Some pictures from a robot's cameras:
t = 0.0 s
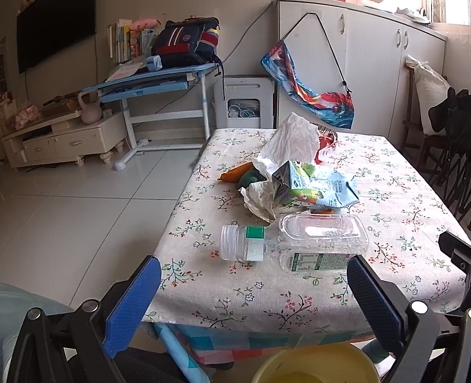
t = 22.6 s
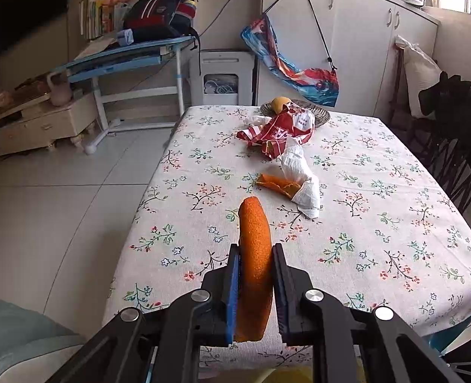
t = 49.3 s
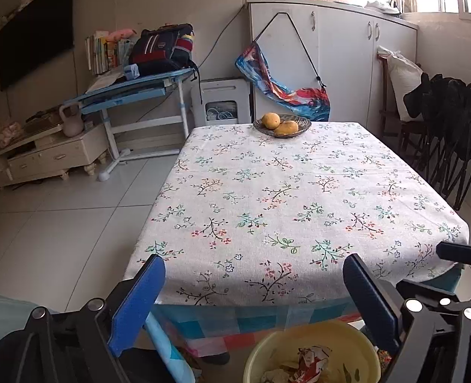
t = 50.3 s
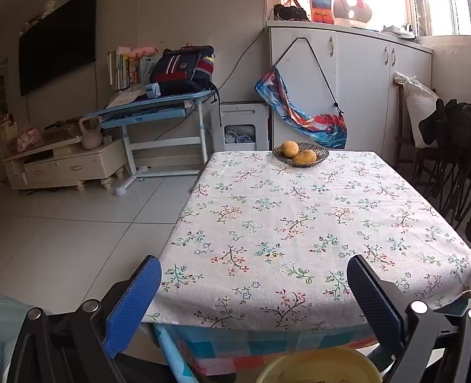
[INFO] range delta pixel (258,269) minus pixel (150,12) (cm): -96.1
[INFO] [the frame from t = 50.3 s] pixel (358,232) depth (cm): 32.1
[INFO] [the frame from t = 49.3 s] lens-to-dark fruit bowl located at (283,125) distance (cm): 54.4
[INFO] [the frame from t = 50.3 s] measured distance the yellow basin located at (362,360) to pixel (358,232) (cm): 22.9
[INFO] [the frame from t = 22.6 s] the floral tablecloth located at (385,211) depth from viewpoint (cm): 26.9
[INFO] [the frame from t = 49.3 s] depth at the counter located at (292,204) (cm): 33.0
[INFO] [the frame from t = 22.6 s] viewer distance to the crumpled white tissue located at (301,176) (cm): 28.5
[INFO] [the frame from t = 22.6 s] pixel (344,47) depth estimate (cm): 102.4
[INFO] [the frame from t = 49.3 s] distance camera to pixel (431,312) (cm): 5.0
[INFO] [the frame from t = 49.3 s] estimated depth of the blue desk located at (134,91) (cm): 109.6
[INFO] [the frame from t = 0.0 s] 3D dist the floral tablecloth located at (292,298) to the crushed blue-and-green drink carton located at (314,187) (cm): 14.8
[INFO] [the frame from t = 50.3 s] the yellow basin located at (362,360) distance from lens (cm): 26.9
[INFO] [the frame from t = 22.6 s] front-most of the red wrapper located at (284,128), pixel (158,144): red wrapper located at (284,128)
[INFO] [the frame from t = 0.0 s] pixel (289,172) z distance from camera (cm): 27.8
